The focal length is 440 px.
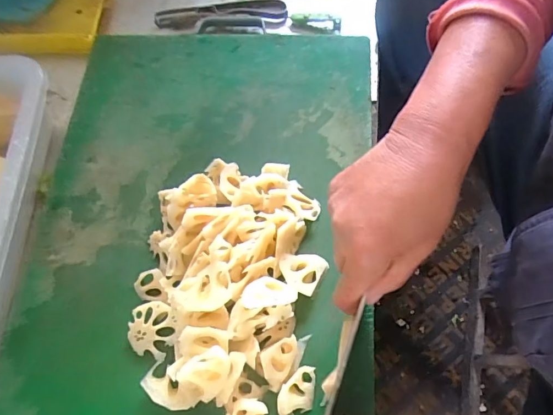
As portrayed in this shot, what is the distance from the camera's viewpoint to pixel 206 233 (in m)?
0.383

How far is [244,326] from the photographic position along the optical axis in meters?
0.355

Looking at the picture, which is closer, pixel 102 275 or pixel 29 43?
pixel 102 275

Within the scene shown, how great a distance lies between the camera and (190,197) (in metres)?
0.406

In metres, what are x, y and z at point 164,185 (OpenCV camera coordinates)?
(-0.108, -0.021, 0.440)

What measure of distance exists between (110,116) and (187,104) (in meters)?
0.082

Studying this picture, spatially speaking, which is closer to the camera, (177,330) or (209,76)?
(177,330)

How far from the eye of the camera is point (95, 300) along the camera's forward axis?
40.6 cm

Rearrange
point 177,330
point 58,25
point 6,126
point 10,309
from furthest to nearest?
1. point 58,25
2. point 6,126
3. point 10,309
4. point 177,330

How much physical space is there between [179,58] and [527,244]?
404 millimetres

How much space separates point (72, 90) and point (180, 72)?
130 millimetres

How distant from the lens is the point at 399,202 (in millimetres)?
272

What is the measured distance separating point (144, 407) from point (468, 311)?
60.9 cm

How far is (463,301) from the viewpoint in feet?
2.548

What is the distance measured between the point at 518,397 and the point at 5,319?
0.731m

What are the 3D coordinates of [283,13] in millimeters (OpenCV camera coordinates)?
(9, -236, 542)

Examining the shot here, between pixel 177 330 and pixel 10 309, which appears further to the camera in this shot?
pixel 10 309

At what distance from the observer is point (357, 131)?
447mm

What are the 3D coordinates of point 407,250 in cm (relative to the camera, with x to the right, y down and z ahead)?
(8.7, 2.8, 28.4)

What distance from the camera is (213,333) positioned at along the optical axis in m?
0.348

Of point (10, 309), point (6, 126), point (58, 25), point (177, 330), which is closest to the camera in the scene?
point (177, 330)

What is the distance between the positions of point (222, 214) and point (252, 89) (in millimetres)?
162

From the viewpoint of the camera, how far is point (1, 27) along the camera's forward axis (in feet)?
1.768
